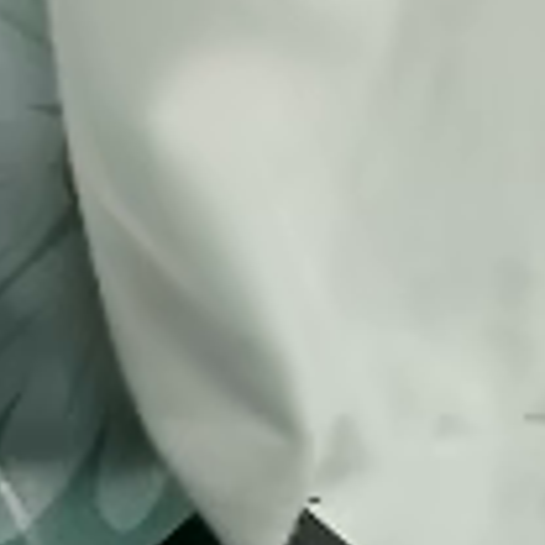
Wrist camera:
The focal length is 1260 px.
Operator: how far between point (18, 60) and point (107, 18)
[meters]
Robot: 0.010 meters
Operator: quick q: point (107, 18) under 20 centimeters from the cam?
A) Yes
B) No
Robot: A) Yes
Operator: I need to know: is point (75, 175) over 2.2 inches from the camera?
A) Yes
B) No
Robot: A) Yes
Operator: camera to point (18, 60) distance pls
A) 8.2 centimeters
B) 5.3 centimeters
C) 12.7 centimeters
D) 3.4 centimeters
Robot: C) 12.7 centimeters
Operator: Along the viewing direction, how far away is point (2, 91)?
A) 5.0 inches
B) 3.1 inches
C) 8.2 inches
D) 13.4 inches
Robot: A) 5.0 inches
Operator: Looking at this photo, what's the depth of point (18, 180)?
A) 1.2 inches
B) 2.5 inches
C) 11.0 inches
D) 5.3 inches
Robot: D) 5.3 inches
